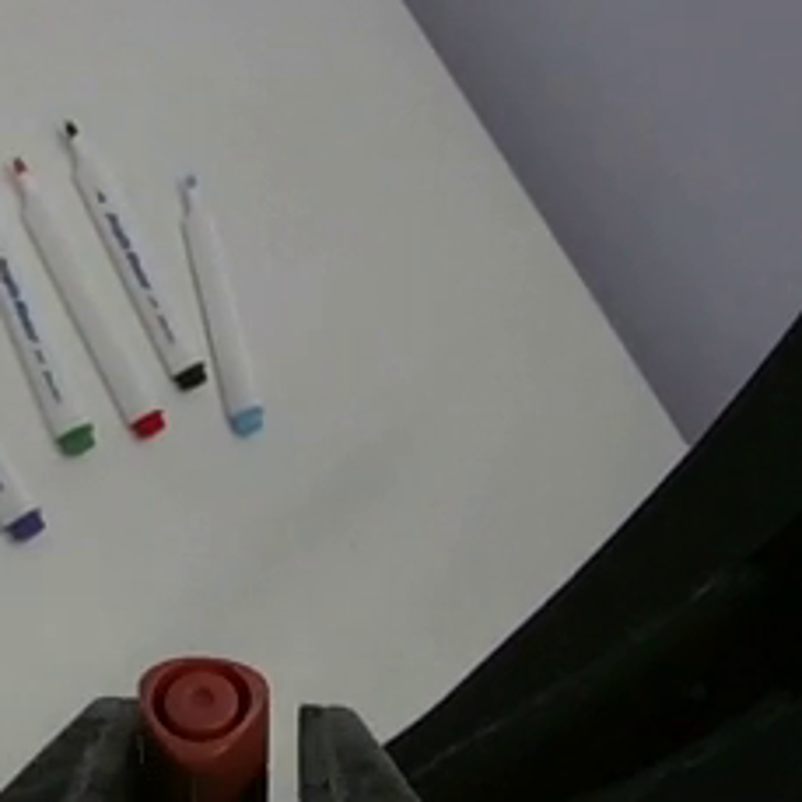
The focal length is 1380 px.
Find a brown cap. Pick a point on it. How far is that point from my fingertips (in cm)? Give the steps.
Where the fingertips would meet: pixel (222, 722), depth ≈ 14.9 cm
Brown cap: pixel (208, 709), depth ≈ 13.1 cm
Ahead = object depth - fingertip depth = 13.1 - 14.9 = -1.8 cm
Right of the fingertips ≈ -0.1 cm
Down from the fingertips ≈ -0.3 cm
Distance = √(ahead² + right² + down²) = √((-1.8)² + (-0.1)² + (-0.3)²) = 1.8 cm
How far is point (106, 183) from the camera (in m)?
0.518
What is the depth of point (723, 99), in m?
0.716
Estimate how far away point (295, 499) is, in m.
0.535
